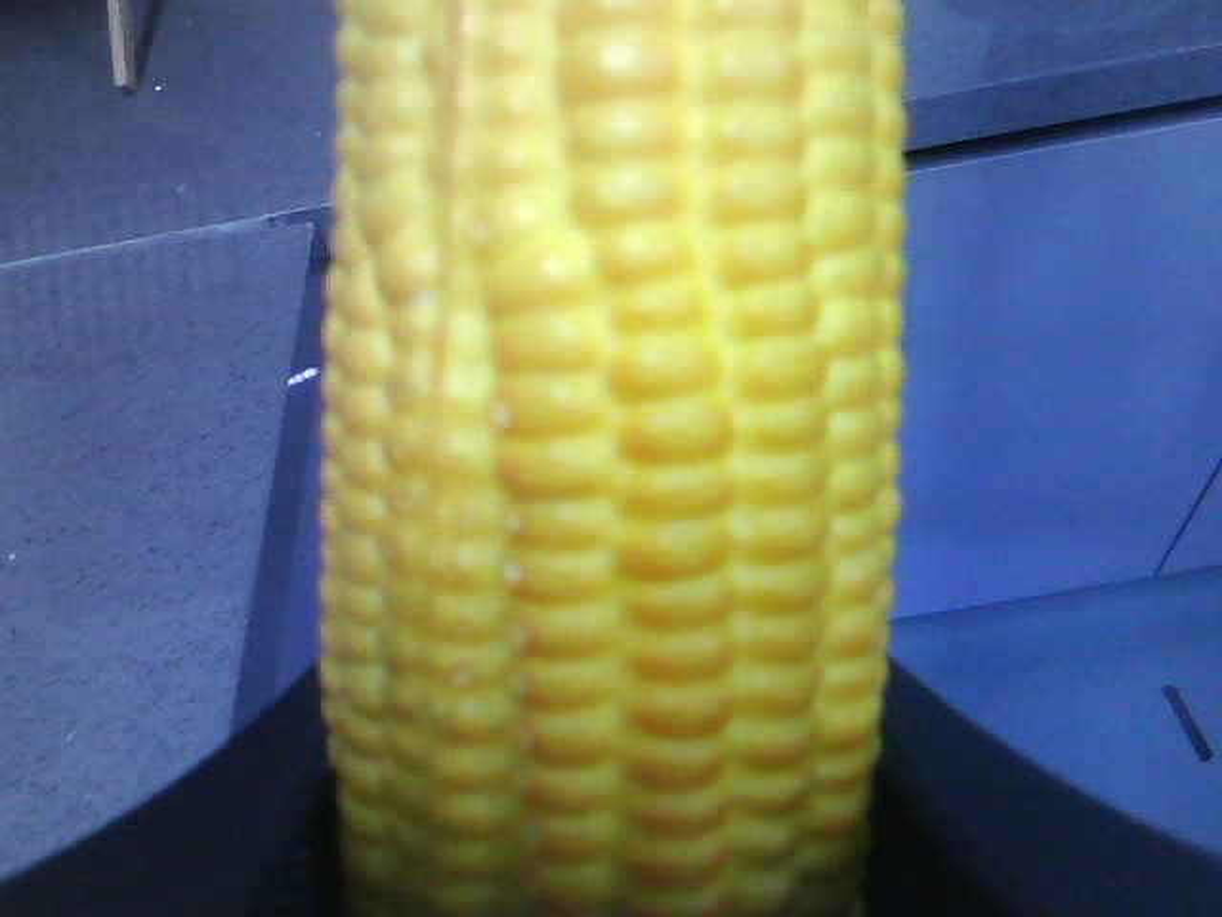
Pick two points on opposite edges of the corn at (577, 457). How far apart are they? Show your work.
True size ≈ 5.0 cm
Edges: (326, 455), (899, 461)
Apparent size = √((899 - 326)² + (461 - 455)²) = 573 px
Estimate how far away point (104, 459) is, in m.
0.49
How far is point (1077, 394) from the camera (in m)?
0.89
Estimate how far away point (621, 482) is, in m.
0.07
